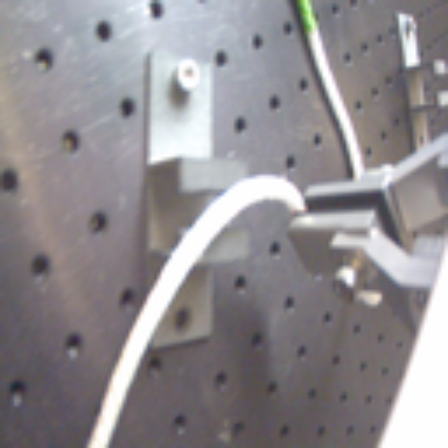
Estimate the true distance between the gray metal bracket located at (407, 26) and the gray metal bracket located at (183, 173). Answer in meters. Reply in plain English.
Roughly 0.246 m in a straight line.

